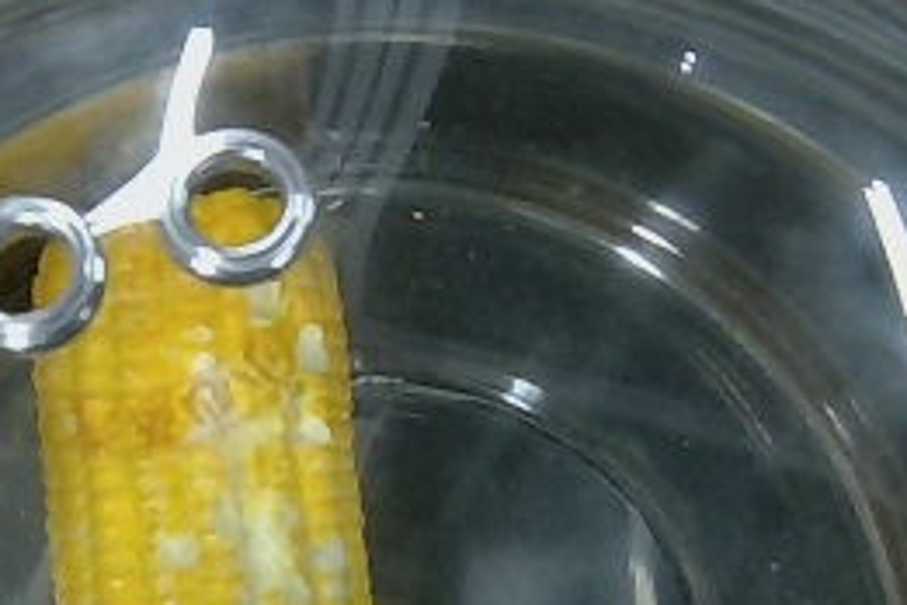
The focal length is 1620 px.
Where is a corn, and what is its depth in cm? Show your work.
Position in the image: (206, 589)
Opposite edges: (52, 570), (360, 541)
Size in the image = √((360 − 52)² + (570 − 541)²) = 309 px
Physical size ≈ 4.8 cm
Depth = focal length × physical size ÷ size in the image = 1620 × 4.8 ÷ 309 = 25.2 cm
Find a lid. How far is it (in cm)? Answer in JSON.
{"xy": [828, 519], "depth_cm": 26.2}
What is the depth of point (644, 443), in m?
0.282
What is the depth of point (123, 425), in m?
0.245
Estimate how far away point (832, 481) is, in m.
0.259
